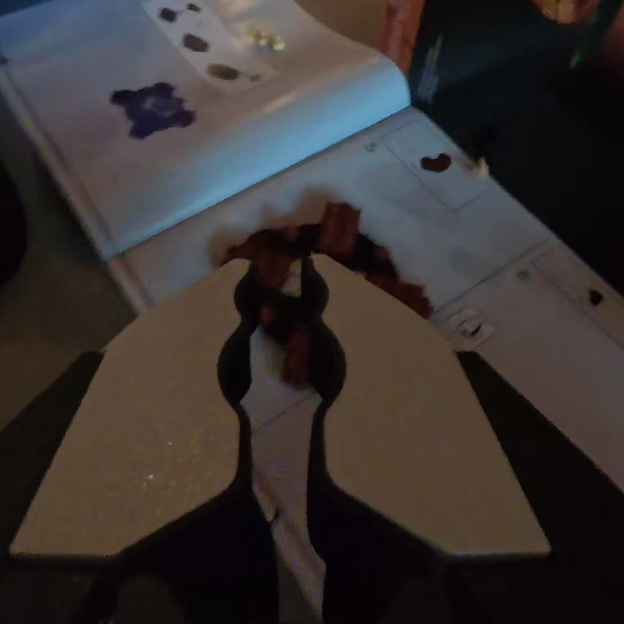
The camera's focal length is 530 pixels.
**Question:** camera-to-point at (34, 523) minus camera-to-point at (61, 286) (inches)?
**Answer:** -6 inches, approximately.

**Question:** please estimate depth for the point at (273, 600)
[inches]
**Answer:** Somewhere near 7 inches.

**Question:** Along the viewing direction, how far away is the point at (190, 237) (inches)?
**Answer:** It's about 9 inches away.

